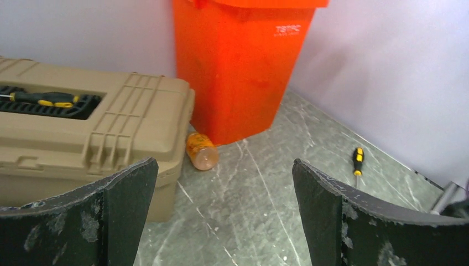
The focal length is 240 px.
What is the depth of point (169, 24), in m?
0.654
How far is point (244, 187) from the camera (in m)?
0.568
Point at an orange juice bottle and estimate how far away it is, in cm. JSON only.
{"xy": [201, 149], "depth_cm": 54.3}
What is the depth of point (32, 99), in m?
0.359
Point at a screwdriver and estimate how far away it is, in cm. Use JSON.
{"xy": [359, 155], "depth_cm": 67.8}
